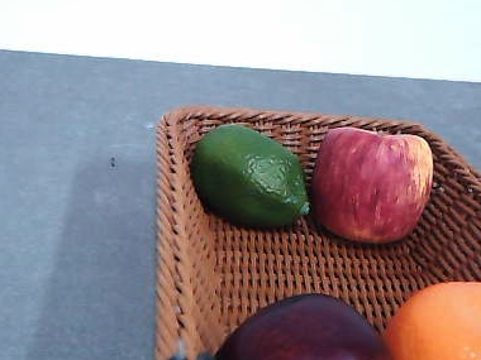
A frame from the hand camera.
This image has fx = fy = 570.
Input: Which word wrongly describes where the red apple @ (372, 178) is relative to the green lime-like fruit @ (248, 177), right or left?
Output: left
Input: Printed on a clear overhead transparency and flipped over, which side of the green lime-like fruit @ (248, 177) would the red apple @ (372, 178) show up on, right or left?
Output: left
